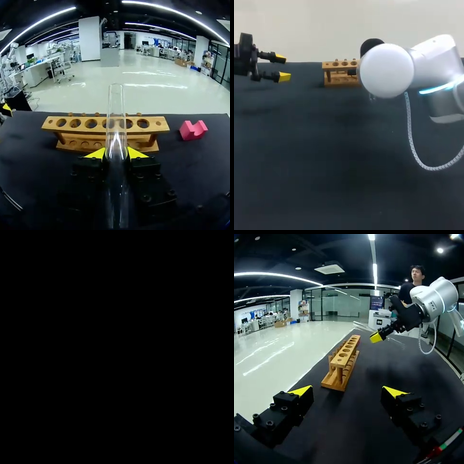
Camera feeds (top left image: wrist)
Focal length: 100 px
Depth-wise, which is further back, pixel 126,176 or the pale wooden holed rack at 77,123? I'd go with the pale wooden holed rack at 77,123.
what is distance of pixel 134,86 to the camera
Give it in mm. Roughly 2256 millimetres.
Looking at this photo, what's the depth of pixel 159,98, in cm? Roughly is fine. 187 centimetres from the camera.
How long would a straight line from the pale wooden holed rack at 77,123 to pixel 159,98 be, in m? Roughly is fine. Approximately 1.98 metres.
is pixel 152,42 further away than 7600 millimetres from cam nope
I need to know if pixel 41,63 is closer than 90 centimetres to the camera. nope
